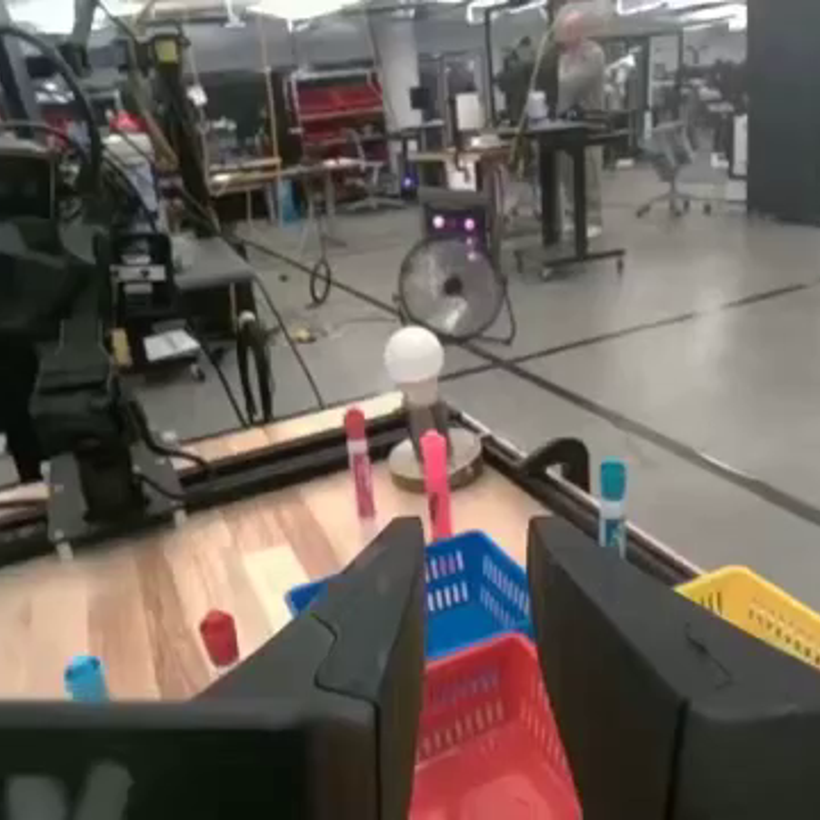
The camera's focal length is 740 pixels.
**Question:** With respect to the gripper, is the teal Sharpie seen at [611, 470] located on the left or on the right?
Options: left | right
**Answer:** right

**Question:** How far ahead of the fingertips, in the direction they point, is the teal Sharpie seen at [611, 470]?
Options: 14.0 in | 9.2 in
**Answer:** 14.0 in

